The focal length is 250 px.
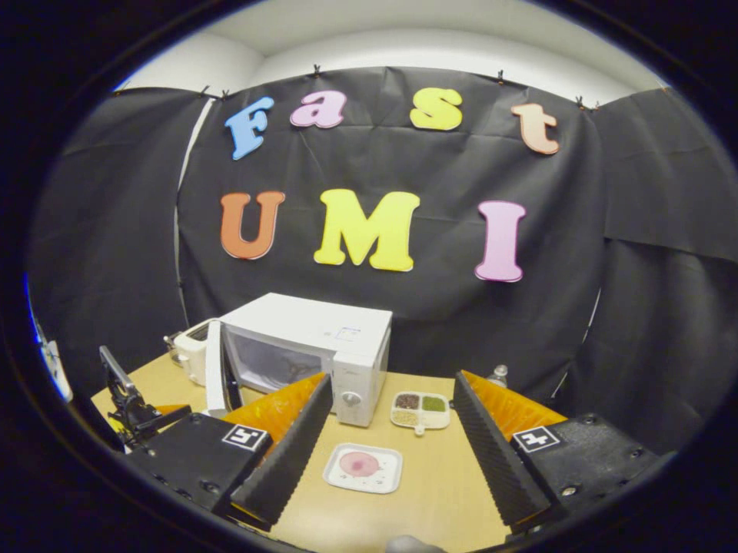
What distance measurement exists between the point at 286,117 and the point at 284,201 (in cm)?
47.1

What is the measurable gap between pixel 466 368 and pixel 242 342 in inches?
31.51

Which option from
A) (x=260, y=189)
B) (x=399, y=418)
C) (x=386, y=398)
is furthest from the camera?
(x=260, y=189)

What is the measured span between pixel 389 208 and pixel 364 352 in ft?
1.893

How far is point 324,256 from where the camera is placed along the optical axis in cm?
90.8

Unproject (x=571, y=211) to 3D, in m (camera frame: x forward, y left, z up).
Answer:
(0.645, -0.736, 0.282)

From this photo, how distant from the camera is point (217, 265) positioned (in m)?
1.023

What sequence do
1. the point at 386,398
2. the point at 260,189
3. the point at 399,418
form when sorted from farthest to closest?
the point at 260,189 → the point at 386,398 → the point at 399,418

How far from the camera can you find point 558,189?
641 millimetres

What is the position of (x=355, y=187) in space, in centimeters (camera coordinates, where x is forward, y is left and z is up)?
(85.0, 5.4, 36.9)

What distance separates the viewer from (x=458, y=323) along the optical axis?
82.6 centimetres

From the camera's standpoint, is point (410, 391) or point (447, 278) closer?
point (410, 391)

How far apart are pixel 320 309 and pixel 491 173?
2.541 ft

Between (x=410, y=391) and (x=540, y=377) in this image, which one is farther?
(x=540, y=377)

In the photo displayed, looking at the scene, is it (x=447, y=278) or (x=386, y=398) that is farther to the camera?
(x=447, y=278)

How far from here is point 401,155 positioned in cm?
78.9

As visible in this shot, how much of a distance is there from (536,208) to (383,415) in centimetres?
89.6

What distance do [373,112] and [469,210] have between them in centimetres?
58.5

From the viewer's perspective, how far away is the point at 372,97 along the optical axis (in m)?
0.754

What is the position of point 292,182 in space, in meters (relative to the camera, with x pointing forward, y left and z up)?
(0.859, 0.302, 0.413)

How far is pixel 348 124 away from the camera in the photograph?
2.628 feet

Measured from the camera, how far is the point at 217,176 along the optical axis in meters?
0.928

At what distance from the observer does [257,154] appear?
2.860ft
